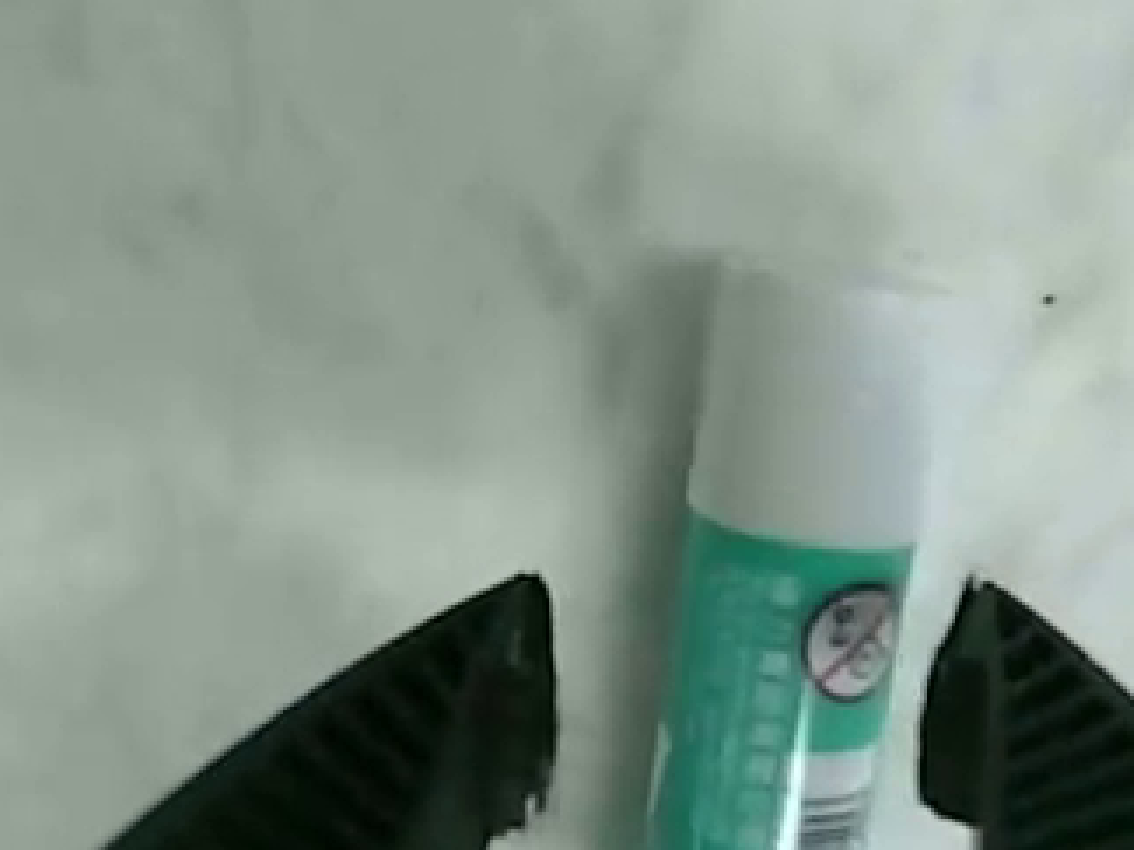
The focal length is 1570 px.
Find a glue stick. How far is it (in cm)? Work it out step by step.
Pixel: (810, 463)
Opposite edges: (664, 732), (872, 759)
Span in pixels = √((872 - 664)² + (759 - 732)²) = 210 px
Actual span ≈ 1.9 cm
Distance = focal length × actual span / span in pixels = 1570 × 1.9 / 210 = 14.2 cm
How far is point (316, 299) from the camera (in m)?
0.15
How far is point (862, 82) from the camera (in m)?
0.15
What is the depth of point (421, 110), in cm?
14.4
